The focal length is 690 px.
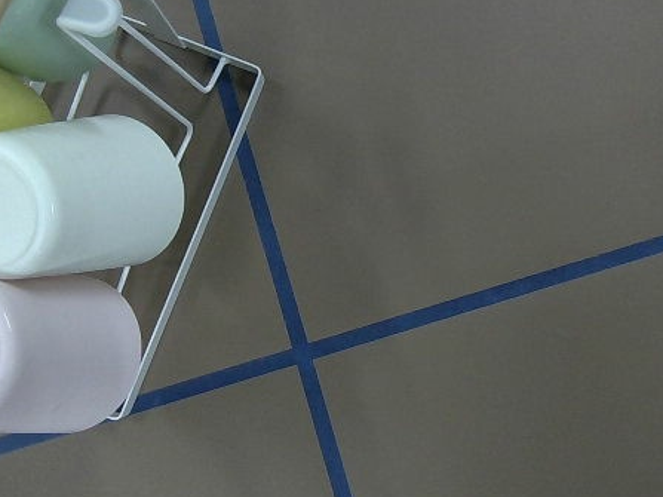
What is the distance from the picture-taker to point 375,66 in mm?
435

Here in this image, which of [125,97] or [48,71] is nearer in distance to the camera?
[48,71]

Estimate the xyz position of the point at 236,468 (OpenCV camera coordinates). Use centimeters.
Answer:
(-5.6, 13.1, 41.9)

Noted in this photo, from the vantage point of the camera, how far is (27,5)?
30.4 cm

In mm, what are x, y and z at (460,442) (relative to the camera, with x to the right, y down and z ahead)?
(77, 116, 410)

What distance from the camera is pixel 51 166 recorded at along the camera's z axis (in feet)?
0.928

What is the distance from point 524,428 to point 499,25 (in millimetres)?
250

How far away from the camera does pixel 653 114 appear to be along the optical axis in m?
0.419

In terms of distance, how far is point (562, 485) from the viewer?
0.403 metres

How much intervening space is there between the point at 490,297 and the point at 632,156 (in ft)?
0.409

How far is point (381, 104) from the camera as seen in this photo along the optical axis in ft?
1.418

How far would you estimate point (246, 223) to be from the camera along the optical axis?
43.2 centimetres

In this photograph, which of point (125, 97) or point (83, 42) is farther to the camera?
point (125, 97)

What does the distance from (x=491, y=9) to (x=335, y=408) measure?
26.8cm

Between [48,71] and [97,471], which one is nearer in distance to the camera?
[48,71]

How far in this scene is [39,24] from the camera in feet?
1.027

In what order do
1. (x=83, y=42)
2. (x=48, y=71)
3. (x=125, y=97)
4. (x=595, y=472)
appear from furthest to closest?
(x=125, y=97)
(x=595, y=472)
(x=48, y=71)
(x=83, y=42)

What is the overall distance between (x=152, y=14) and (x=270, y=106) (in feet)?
0.285

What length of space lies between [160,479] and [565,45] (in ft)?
1.199

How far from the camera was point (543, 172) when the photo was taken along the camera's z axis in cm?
42.1

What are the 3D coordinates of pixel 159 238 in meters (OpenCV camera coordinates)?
(-0.083, -0.005, 0.339)

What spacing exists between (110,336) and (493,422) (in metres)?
0.225

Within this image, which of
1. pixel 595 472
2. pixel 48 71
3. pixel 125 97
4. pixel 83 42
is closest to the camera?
pixel 83 42
